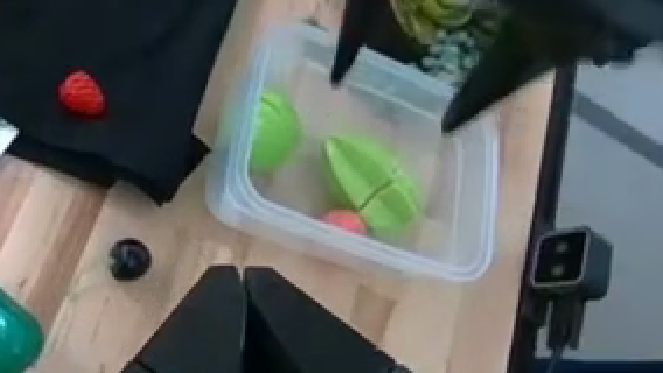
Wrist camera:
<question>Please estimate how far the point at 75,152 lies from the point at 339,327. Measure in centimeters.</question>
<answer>38.0 cm</answer>
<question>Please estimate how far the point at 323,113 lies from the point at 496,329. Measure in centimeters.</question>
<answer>20.4 cm</answer>
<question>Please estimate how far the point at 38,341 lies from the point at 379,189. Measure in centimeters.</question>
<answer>24.2 cm</answer>
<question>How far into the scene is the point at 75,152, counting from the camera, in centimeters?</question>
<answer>43.2 cm</answer>
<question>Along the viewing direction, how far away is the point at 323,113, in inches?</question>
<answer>21.5 in</answer>
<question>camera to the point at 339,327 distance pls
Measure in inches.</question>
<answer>3.4 in</answer>
